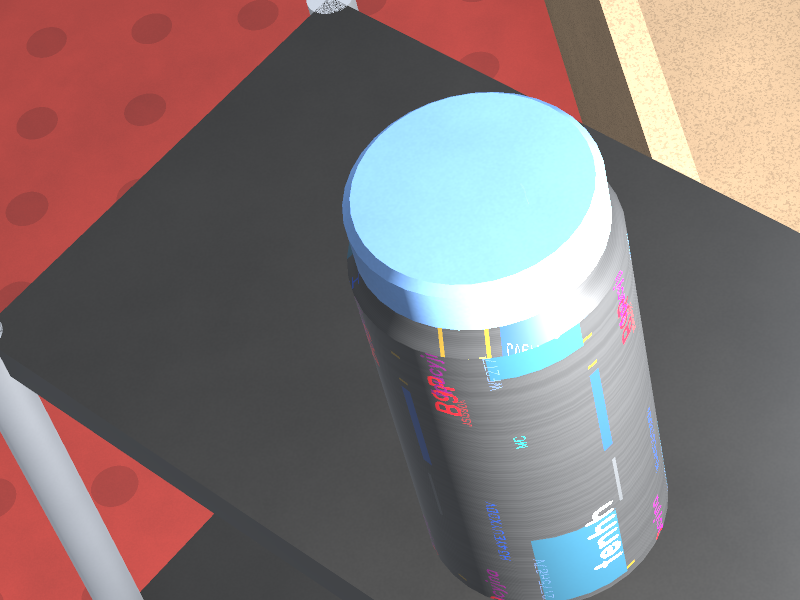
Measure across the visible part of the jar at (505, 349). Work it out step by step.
True size ~ 5.9 cm
Edges: (378, 370), (641, 327)
Size in the image = sqrt((641 - 378)**2 + (370 - 327)**2) = 266 px
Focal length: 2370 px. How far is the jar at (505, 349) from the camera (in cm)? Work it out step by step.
Distance from the camera = focal length * true size / size in the image = 2370 * 5.9 / 266 = 52.6 cm
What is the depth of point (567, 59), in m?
1.106
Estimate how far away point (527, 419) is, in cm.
51.5
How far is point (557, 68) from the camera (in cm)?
113.8
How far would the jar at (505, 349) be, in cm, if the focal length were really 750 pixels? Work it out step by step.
Distance from the camera = focal length * true size / size in the image = 750 * 5.9 / 266 = 16.6 cm
